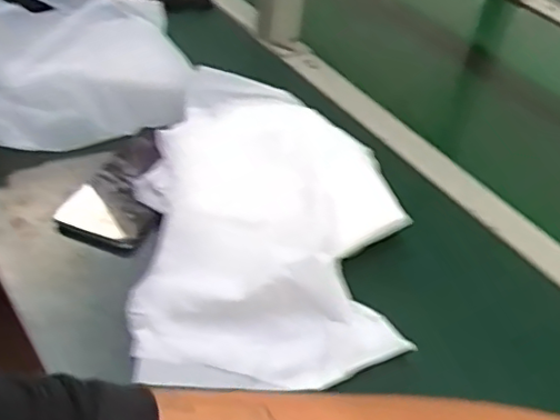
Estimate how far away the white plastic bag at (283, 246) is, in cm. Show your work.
Edges: (254, 80), (256, 390)
Physical size: about 26.7 cm
Size in pixels = sqrt((256 - 254)^2 + (390 - 80)^2) = 310 px
Focal length: about 700 px
Depth = focal length * physical size / size in pixels = 700 * 26.7 / 310 = 60.3 cm
